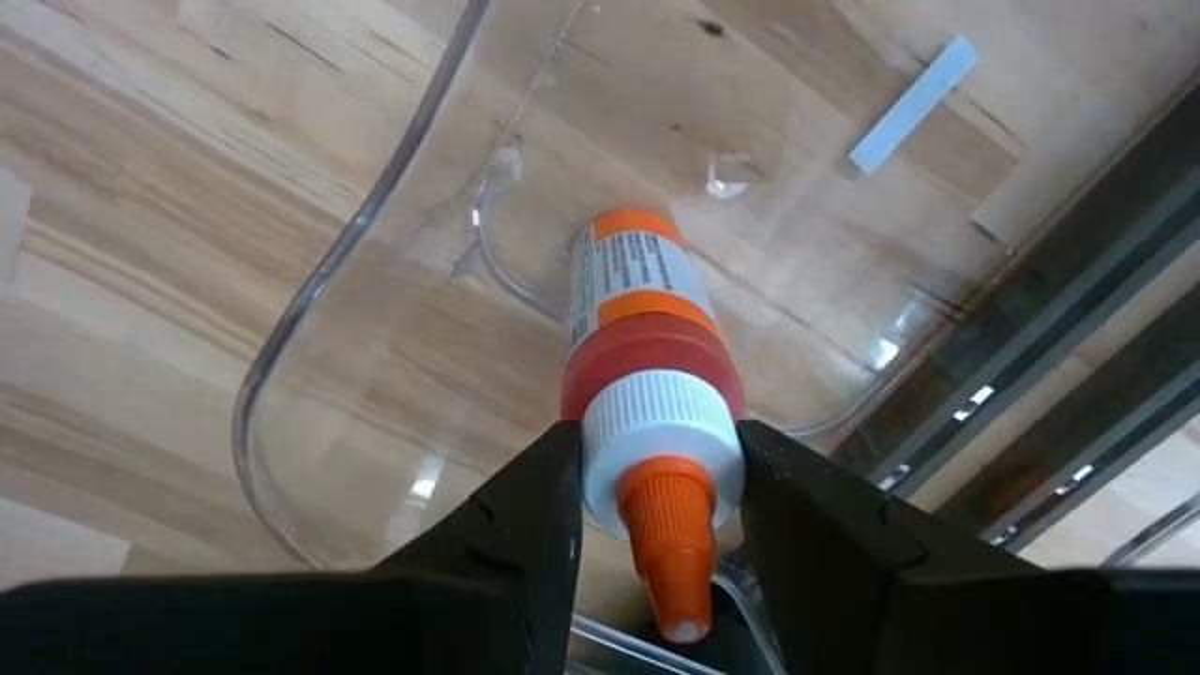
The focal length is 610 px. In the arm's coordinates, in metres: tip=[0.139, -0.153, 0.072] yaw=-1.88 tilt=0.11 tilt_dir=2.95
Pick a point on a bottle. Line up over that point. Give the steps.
Bottle: at (638, 338)
Where the gripper would land: (670, 442)
Error right in the picture ≈ -0.006 m
Error up in the picture ≈ 0.018 m
Picture right, in the arm's axes = (cos(yaw), sin(yaw)) = (cos(-1.88), sin(-1.88)) = (-0.304, -0.953)
Picture up, in the arm's axes = (-sin(yaw), cos(yaw)) = (0.953, -0.304)
Move = error right × picture right + error up × picture up = -0.006 × (-0.304, -0.953) + 0.018 × (0.953, -0.304) = (0.019, 0.000) m
Target = tip + move = (0.139, -0.153) + (0.019, 0.000) = (0.158, -0.153) m
Length of the move = √(0.019² + 0.000²) = 0.019 m
Lined up before the move (within 0.02 m)? 0.019 < 0.02, so yes
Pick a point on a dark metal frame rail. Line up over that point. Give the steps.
Dark metal frame rail: at (1043, 345)
Where the gripper would land: (670, 442)
Error right in the picture ≈ 0.122 m
Error up in the picture ≈ -0.019 m, after correcting for the viewing angle (in raw pixels, the point is above the landing spot)
Picture right, in the arm's axes = (cos(yaw), sin(yaw)) = (cos(-1.88), sin(-1.88)) = (-0.304, -0.953)
Picture up, in the arm's axes = (-sin(yaw), cos(yaw)) = (0.953, -0.304)
Move = error right × picture right + error up × picture up = 0.122 × (-0.304, -0.953) + (-0.019) × (0.953, -0.304) = (-0.055, -0.110) m
Target = tip + move = (0.139, -0.153) + (-0.055, -0.110) = (0.084, -0.263) m
Length of the move = √((-0.055)² + (-0.110)²) = 0.123 m
Lined up before the move (within 0.02 m)? 0.123 ≥ 0.02, so no
